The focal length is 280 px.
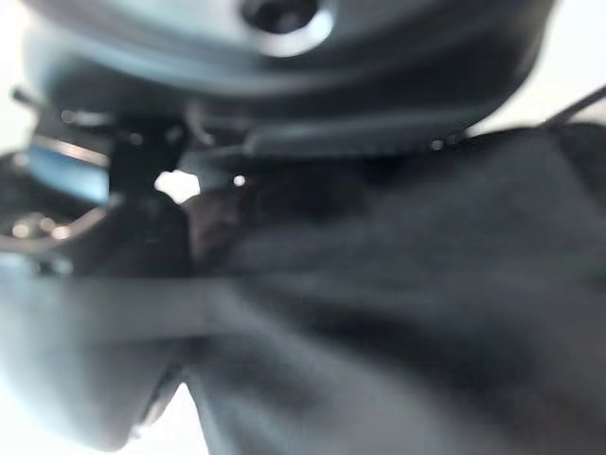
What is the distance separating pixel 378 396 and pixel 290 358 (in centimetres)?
2.2

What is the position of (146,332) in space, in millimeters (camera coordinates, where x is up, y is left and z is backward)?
(-22, 36, -66)

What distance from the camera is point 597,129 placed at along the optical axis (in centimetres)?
8.6

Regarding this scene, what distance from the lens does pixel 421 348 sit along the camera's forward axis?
6.4 centimetres

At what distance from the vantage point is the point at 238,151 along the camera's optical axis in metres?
0.074

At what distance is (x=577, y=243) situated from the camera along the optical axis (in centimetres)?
6.3

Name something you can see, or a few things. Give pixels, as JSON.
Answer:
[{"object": "black cloth", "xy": [425, 284]}]

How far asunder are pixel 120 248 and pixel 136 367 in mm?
28

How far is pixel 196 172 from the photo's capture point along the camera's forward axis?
8.1cm

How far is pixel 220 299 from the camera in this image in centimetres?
7.6

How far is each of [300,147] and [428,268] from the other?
0.143 feet

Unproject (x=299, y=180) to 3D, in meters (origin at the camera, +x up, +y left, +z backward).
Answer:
(0.017, 0.001, -0.084)

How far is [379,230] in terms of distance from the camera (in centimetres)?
7.4

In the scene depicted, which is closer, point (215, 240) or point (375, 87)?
point (375, 87)

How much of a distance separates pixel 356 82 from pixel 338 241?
37 mm

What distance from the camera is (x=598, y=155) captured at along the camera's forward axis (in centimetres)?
6.9
